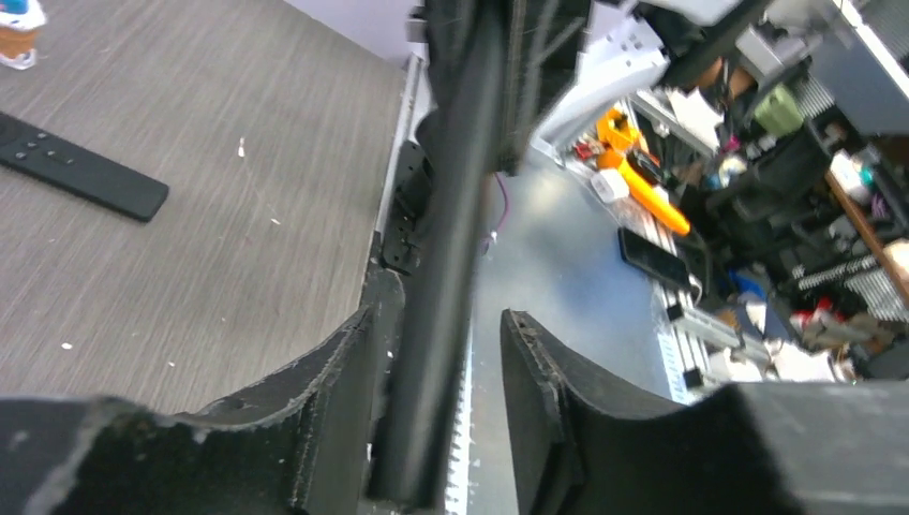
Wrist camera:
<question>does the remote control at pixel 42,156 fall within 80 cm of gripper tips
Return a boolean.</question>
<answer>True</answer>
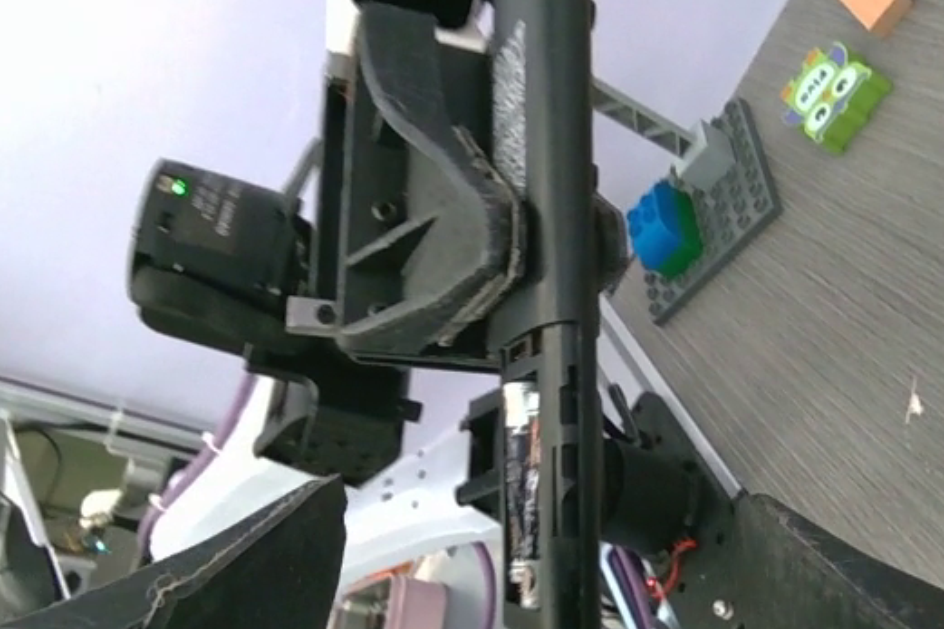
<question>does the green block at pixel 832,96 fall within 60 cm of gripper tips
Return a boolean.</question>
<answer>True</answer>
